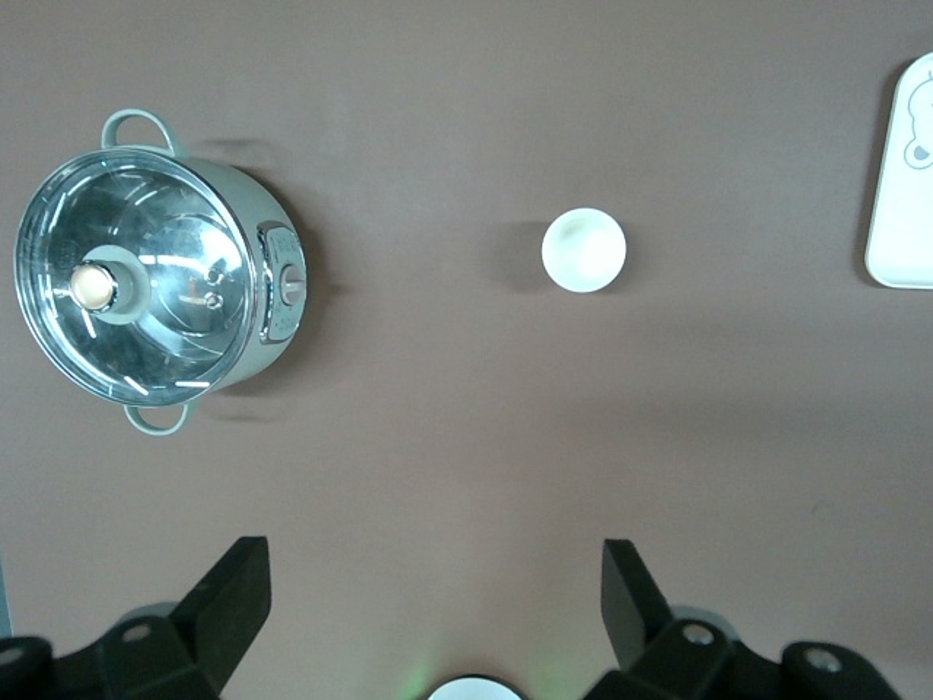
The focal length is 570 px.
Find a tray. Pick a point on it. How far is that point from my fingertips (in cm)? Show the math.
Where the fingertips would meet: at (435, 570), depth ≈ 16.4 cm
Tray: at (907, 175), depth ≈ 55.0 cm
Ahead = object depth - fingertip depth = 55.0 - 16.4 = 38.6 cm
Right of the fingertips ≈ 43.9 cm
Down from the fingertips ≈ -24.0 cm
Straight-line distance = sqrt(ahead^2 + right^2 + down^2) = sqrt(38.6^2 + 43.9^2 + (-24.0)^2) = 63.2 cm
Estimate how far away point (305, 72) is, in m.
0.60
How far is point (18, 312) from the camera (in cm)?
69.1
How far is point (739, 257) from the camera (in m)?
0.59
